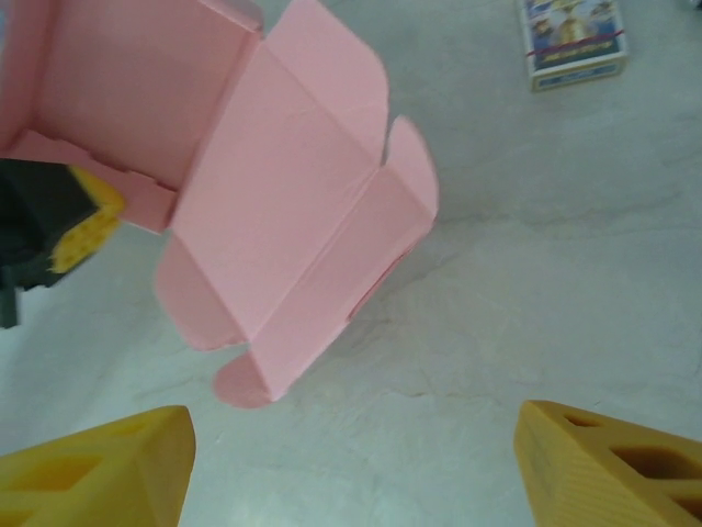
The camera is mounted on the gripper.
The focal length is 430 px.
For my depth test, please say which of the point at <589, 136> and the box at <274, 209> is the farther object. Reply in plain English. When the point at <589, 136> and the box at <274, 209> are compared by camera distance, the farther is the point at <589, 136>.
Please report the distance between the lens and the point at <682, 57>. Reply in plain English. The camera sees the point at <682, 57> at a depth of 285 mm.
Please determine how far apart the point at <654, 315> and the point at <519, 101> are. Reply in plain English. Straight-line distance, the point at <654, 315> to the point at <519, 101>: 172 mm.
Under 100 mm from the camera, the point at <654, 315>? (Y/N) N
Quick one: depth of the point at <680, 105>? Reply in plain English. Seen from the camera, the point at <680, 105> lies at a depth of 278 mm.
